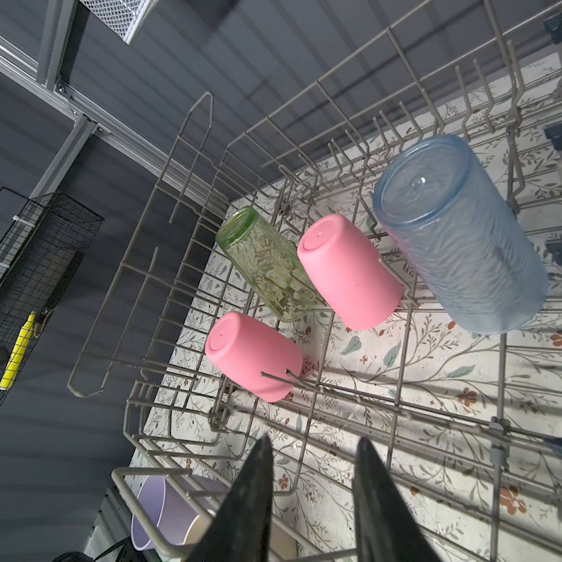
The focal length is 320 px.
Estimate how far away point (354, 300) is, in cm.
31.7
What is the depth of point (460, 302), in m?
0.236
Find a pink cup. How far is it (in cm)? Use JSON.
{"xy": [358, 287], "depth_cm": 30.9}
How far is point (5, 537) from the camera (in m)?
0.609
